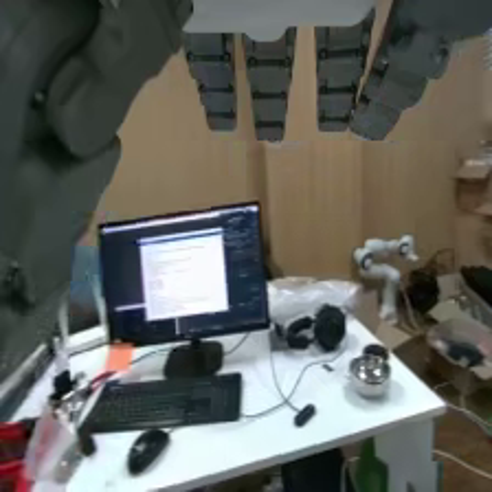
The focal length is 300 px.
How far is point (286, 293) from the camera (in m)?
1.104
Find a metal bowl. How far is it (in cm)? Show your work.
Position in the image: (370, 374)
Edges: (350, 376), (389, 376)
Span in pixels = 389 − 350 = 39 px
Actual span ≈ 10.7 cm
Distance from the camera = focal length × actual span / span in pixels = 300 × 10.7 / 39 = 82.3 cm
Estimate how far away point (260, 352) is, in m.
1.075
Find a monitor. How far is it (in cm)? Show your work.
Position in the image: (194, 277)
Edges: (107, 303), (264, 283)
Span in pixels = √((264 − 107)² + (303 − 283)²) = 158 px
Actual span ≈ 53.6 cm
Distance from the camera = focal length × actual span / span in pixels = 300 × 53.6 / 158 = 101.8 cm
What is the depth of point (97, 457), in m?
0.750
